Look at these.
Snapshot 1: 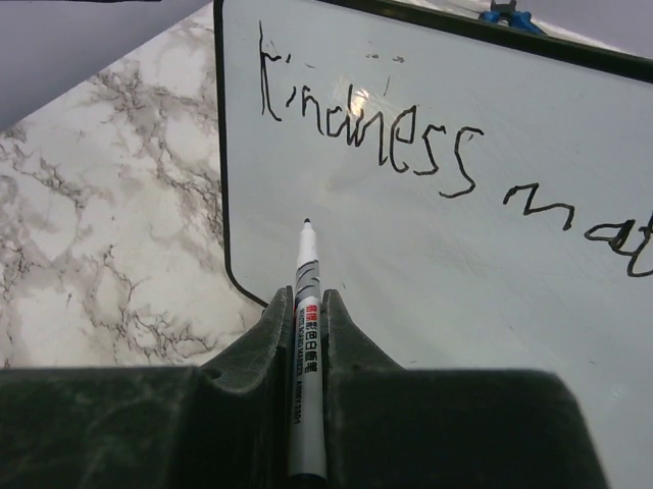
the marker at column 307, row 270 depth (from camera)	15.8 centimetres
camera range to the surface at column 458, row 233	18.2 centimetres
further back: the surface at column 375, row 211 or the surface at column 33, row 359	the surface at column 33, row 359
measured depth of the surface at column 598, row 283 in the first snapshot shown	15.7 centimetres
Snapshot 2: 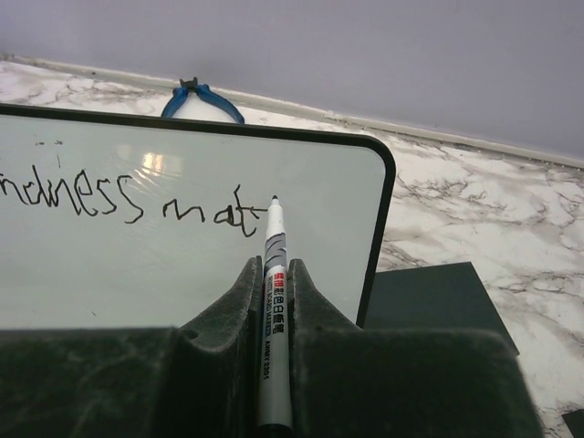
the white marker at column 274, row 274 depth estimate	13.1 centimetres
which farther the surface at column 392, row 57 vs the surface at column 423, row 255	the surface at column 392, row 57
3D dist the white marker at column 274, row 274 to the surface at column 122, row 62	63.5 centimetres
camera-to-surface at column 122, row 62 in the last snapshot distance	61.2 centimetres
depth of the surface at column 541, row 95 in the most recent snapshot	48.9 centimetres
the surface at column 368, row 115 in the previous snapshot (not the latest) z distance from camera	17.9 centimetres
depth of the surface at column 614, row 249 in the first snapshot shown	14.8 centimetres
